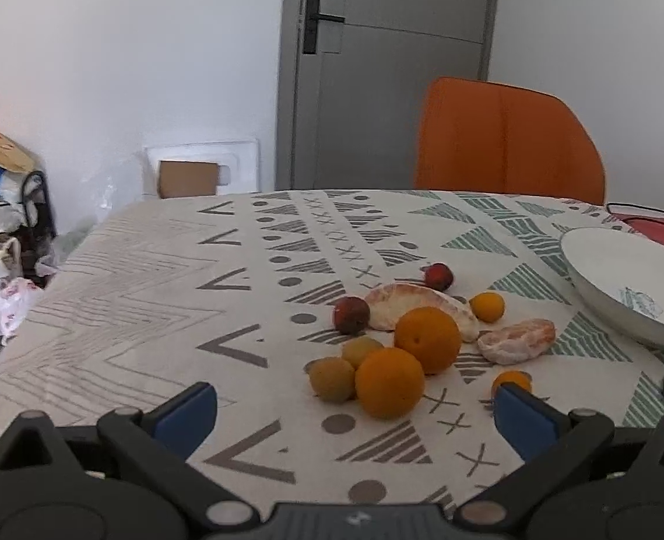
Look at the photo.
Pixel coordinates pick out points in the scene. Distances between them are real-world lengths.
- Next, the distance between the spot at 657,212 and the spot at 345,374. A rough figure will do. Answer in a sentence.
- The 3D distance between the spot at 657,212 and the spot at 345,374 comes to 31 inches.
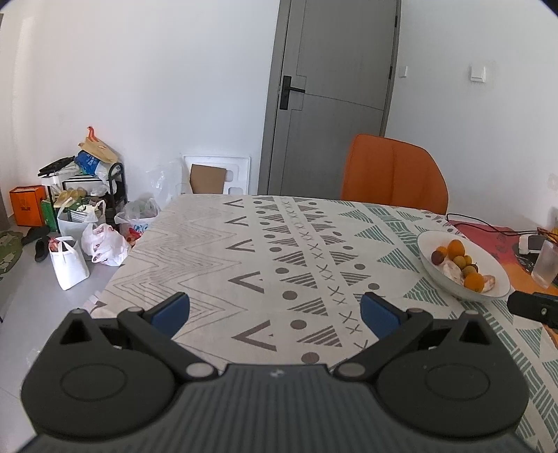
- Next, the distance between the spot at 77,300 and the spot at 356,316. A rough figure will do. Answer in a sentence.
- The 3D distance between the spot at 77,300 and the spot at 356,316 comes to 56 inches.
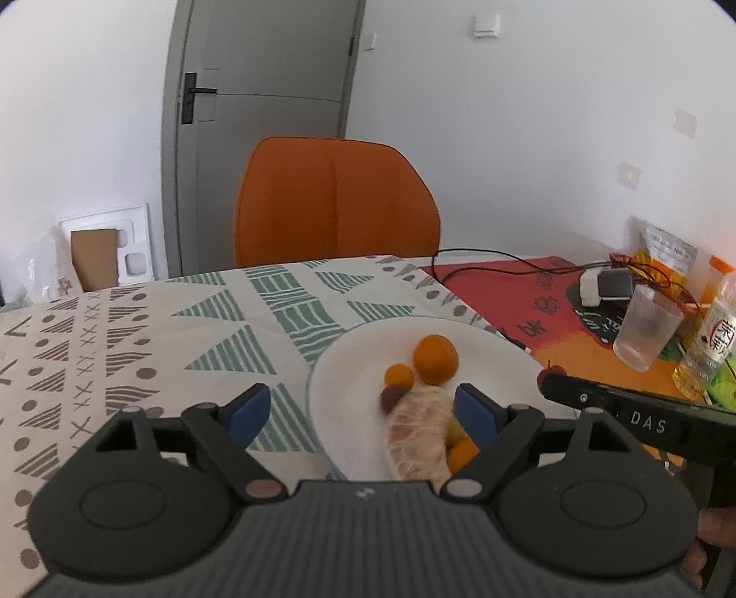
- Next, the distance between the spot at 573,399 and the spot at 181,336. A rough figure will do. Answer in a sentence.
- The 3D distance between the spot at 573,399 and the spot at 181,336 comes to 12 inches.
